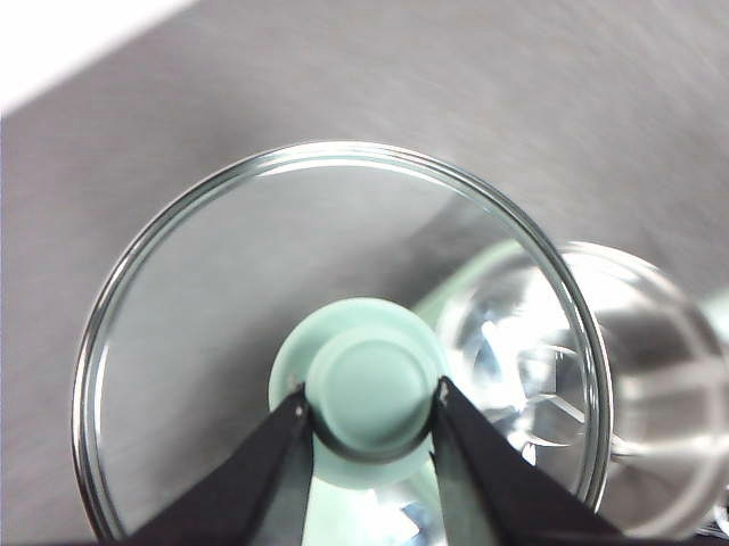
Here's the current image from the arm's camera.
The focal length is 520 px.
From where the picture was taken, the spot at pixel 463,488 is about 93 mm away.
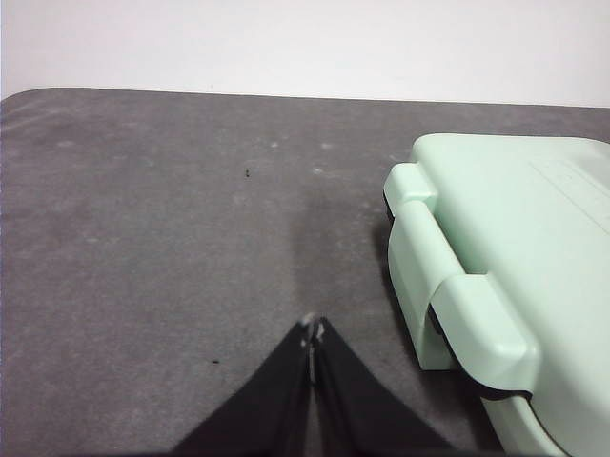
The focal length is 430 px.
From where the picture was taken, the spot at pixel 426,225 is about 254 mm away.
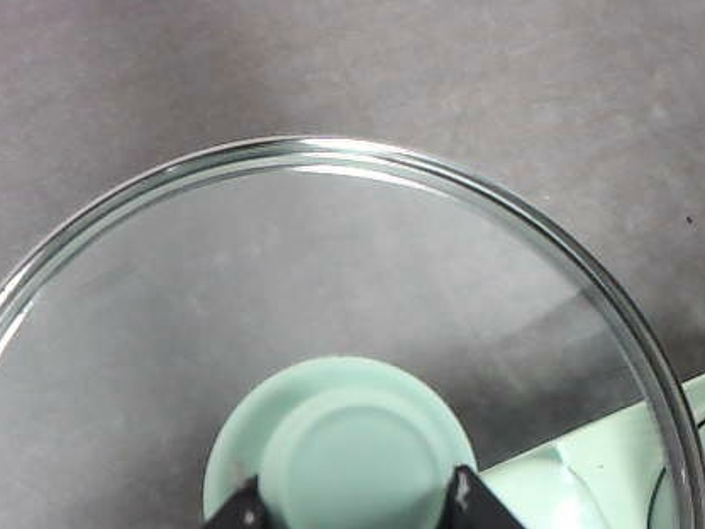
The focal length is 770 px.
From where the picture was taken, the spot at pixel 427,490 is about 109 mm away.
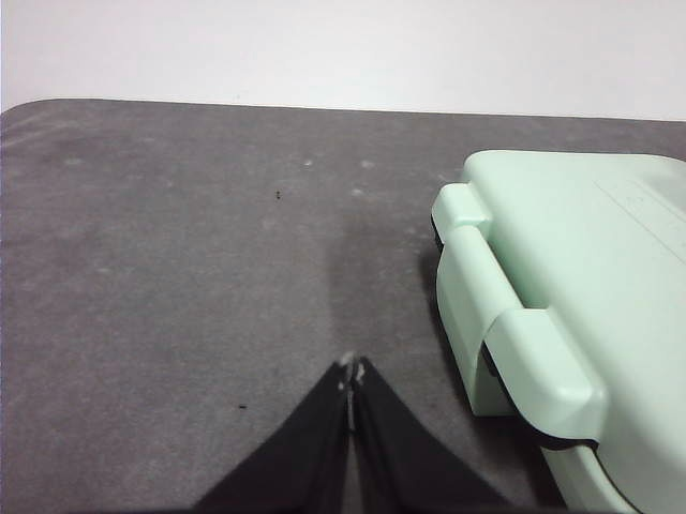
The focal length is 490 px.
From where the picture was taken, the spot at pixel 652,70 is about 697 mm away.
